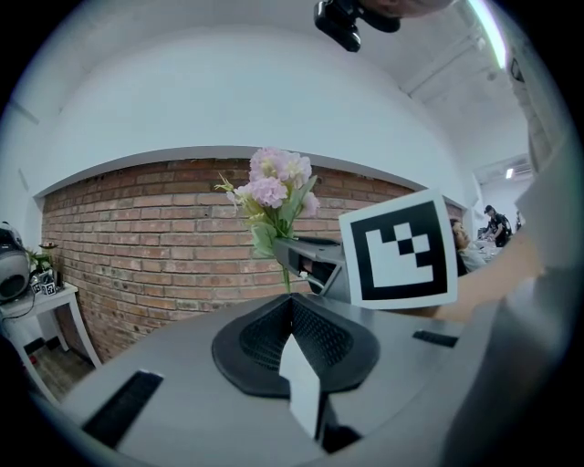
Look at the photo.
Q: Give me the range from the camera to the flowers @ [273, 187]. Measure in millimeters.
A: about 153mm
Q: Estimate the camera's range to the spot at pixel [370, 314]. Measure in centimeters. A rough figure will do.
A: about 7cm
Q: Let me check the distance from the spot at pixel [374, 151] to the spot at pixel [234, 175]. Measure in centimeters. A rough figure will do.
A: about 71cm
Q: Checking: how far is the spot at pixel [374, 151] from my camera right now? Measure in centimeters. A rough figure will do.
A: about 60cm
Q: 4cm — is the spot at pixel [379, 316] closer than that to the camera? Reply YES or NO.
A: NO
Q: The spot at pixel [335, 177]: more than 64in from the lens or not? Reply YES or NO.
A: NO
